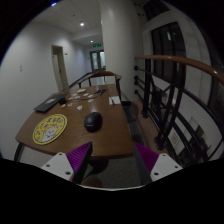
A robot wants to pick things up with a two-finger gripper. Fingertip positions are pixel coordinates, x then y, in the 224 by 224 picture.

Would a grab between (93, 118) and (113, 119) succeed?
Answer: No

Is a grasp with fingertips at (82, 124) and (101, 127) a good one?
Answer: Yes

